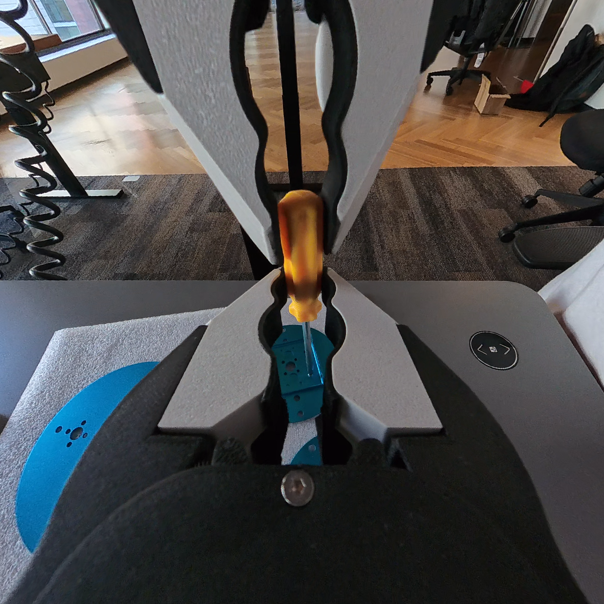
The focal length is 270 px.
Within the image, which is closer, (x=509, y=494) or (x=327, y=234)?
(x=509, y=494)

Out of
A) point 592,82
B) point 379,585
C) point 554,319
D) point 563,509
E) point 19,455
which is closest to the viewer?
point 379,585

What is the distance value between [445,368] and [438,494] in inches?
1.45

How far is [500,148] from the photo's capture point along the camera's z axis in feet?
6.386

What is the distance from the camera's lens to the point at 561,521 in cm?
15.2

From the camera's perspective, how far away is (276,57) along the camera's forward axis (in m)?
4.104

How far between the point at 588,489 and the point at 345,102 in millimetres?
244

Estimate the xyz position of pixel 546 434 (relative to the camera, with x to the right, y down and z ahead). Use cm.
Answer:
(16.2, 8.7, 17.9)

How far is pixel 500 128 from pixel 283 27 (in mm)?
2469

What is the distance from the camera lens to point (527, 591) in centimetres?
3.9

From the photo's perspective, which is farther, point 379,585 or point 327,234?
point 327,234

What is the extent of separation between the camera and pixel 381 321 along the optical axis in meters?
0.096

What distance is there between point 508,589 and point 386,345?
5.4 centimetres

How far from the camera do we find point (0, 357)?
0.246 meters

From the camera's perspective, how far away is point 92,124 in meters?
2.676

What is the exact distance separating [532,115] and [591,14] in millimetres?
882

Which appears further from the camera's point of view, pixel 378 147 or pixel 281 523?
pixel 378 147

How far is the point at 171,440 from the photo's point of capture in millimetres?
63

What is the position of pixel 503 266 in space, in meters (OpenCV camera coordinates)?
(0.925, -0.166, 1.229)

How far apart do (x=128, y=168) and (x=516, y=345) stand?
2564 mm

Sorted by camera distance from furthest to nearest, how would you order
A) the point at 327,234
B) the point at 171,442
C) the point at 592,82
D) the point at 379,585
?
1. the point at 592,82
2. the point at 327,234
3. the point at 171,442
4. the point at 379,585

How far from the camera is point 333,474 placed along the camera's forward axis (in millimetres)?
52

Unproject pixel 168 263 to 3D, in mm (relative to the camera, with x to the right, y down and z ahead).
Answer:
(-657, -196, 1364)
